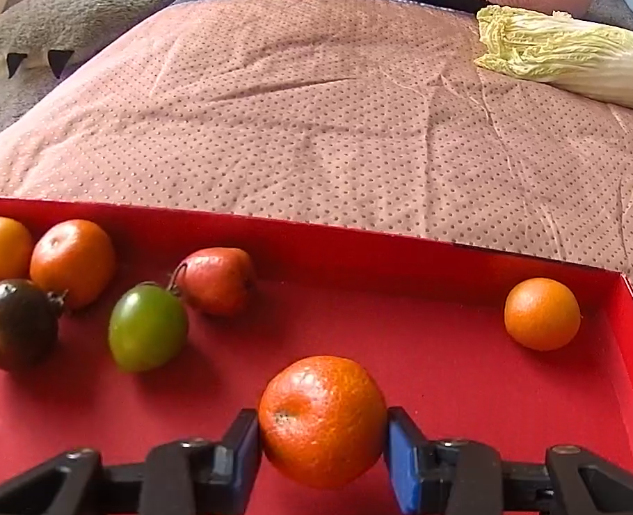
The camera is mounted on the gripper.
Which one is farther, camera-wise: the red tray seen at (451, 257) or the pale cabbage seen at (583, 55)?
pale cabbage
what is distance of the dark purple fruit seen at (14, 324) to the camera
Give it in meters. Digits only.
0.170
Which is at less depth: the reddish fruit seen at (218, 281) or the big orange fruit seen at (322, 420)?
big orange fruit
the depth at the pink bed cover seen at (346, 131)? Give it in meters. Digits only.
0.343
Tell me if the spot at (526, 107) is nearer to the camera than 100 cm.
Yes.
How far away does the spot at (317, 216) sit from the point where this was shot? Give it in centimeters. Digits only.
27.8
